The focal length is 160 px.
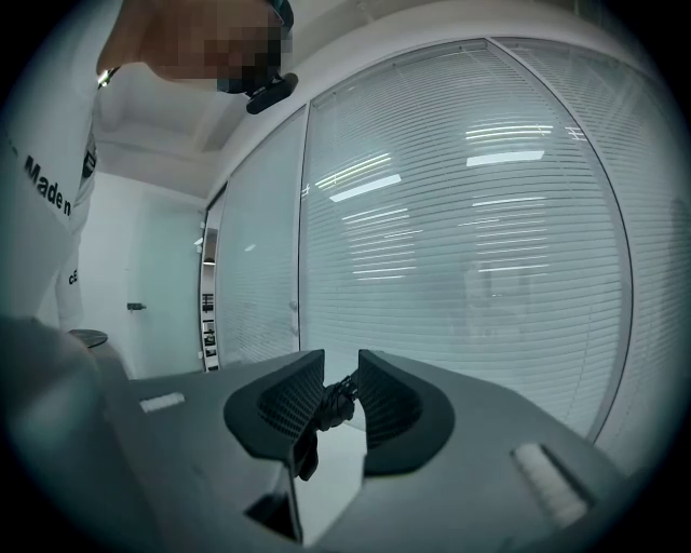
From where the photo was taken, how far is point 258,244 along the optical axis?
841 millimetres

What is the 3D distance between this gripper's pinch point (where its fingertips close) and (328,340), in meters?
0.484

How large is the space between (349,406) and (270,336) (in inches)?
25.07

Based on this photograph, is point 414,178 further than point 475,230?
Yes

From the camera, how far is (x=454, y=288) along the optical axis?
365mm

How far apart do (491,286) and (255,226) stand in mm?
1101

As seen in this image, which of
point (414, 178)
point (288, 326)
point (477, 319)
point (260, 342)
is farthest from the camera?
point (260, 342)

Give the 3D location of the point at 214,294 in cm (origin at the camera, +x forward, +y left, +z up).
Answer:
(125.3, 120.4, -18.5)

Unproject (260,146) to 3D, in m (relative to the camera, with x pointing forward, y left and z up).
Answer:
(1.028, 0.686, 1.032)

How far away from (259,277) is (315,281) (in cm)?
40.6

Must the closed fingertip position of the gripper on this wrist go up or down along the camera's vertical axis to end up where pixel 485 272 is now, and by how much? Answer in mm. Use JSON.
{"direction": "up", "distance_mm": 57}

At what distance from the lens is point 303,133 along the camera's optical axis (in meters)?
0.715

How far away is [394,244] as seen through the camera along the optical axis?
1.495 ft

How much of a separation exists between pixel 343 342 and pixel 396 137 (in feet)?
2.414

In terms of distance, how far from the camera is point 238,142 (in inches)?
55.89

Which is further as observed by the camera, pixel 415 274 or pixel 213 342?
pixel 213 342

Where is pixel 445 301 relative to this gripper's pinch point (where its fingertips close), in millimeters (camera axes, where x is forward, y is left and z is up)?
(268, -260, -17)

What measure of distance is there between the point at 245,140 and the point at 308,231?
164.0 cm

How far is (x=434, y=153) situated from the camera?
1.299ft

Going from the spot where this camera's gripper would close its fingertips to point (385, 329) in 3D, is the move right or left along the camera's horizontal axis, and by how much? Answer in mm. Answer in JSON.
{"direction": "right", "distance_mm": 123}

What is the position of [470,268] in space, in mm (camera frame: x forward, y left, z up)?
(347, -307, 14)

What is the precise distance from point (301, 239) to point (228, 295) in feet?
2.806

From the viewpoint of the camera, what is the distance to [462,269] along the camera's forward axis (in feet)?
1.171

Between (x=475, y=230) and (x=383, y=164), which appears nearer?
(x=475, y=230)

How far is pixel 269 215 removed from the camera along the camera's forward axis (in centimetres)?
80.5

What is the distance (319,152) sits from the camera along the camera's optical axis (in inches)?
25.65

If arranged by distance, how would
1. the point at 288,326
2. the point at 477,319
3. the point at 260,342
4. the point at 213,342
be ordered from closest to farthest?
the point at 477,319 → the point at 288,326 → the point at 260,342 → the point at 213,342
